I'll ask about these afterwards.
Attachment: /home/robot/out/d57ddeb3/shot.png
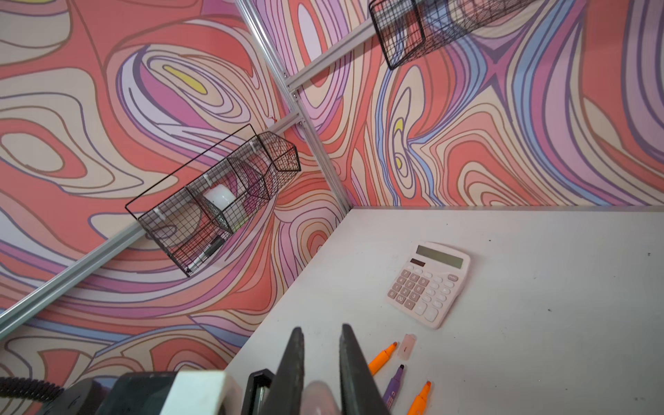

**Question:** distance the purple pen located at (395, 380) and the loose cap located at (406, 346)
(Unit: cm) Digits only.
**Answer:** 5.7

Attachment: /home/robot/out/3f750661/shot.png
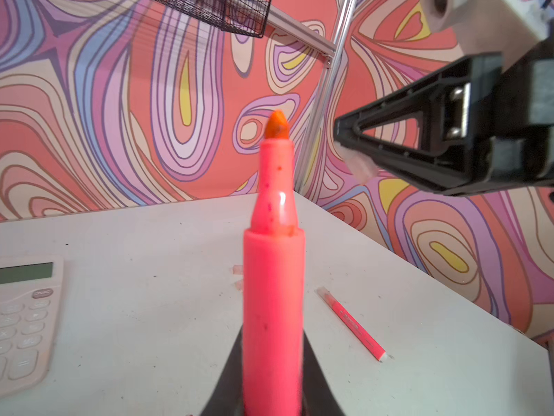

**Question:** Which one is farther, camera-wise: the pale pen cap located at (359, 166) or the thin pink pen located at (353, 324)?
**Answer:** thin pink pen

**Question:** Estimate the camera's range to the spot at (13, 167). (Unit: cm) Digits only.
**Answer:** 39.1

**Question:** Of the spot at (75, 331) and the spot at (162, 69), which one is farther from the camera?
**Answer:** spot at (162, 69)

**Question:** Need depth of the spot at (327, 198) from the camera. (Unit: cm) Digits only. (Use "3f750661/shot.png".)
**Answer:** 85.1

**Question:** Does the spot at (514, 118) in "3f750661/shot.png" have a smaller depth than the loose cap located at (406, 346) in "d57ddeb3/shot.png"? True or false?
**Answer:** True

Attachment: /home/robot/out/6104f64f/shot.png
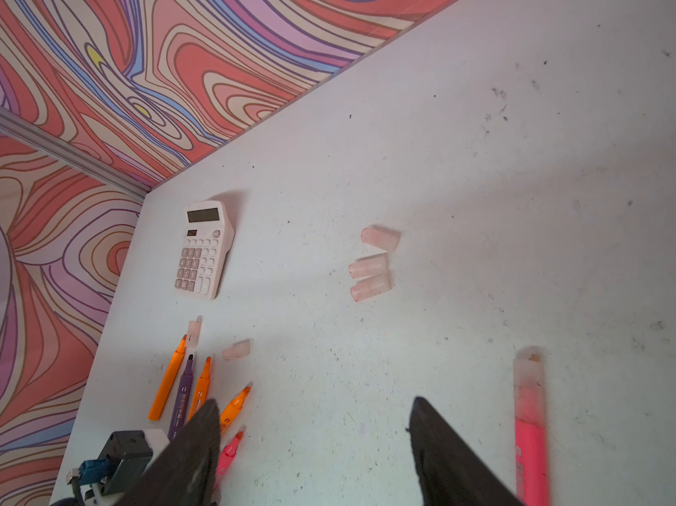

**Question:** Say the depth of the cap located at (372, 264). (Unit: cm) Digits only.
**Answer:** 28.5

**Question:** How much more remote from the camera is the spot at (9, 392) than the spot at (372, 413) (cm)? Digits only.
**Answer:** 25.8

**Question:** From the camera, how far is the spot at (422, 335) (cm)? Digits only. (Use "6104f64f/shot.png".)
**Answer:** 24.7

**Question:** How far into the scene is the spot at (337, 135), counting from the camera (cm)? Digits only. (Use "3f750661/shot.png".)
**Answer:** 16.1

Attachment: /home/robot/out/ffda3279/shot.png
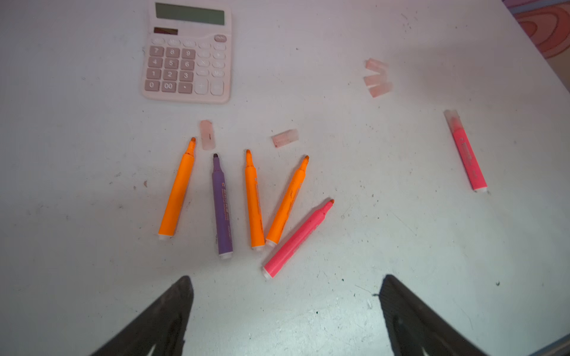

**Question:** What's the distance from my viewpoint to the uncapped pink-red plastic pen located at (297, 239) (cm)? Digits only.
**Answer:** 24.0

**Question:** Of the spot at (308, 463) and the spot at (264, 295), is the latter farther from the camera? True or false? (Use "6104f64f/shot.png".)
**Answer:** True

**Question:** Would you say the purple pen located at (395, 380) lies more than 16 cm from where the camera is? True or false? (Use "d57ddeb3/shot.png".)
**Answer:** True

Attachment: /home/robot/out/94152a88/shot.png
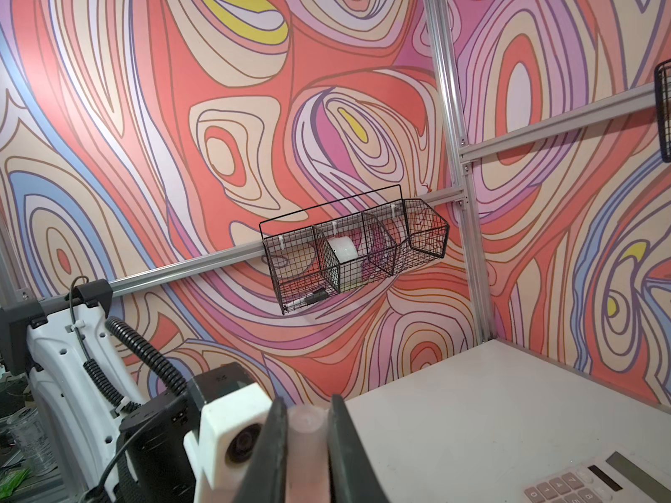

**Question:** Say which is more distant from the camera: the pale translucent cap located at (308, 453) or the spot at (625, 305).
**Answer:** spot at (625, 305)

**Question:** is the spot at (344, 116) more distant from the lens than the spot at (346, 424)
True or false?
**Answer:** True

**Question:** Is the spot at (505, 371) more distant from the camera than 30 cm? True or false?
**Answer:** True

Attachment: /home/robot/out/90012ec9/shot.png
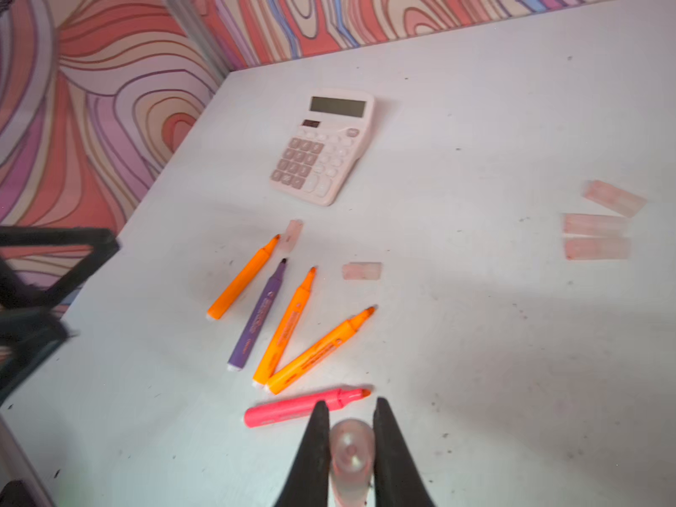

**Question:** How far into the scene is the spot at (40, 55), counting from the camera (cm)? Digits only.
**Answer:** 46.1

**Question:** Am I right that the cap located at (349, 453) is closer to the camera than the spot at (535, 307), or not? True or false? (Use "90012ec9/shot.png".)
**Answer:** True

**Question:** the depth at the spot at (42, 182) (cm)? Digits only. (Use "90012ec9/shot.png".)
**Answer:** 48.7

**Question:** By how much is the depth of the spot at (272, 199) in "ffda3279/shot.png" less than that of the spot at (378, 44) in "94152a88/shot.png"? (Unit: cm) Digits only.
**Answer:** 44.0

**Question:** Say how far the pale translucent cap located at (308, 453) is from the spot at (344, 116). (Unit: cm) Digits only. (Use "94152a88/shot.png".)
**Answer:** 70.8

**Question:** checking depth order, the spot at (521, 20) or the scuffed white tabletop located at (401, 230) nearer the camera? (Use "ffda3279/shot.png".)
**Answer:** scuffed white tabletop located at (401, 230)

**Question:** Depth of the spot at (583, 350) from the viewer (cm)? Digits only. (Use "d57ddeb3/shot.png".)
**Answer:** 29.5

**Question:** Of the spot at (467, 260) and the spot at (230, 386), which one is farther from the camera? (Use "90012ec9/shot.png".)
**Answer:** spot at (230, 386)

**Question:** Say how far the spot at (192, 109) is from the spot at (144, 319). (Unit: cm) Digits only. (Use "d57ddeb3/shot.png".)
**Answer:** 48.7

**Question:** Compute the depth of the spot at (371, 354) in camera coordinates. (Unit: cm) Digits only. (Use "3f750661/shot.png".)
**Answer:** 35.0

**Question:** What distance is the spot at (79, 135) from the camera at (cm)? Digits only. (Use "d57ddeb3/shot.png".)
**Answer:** 46.7

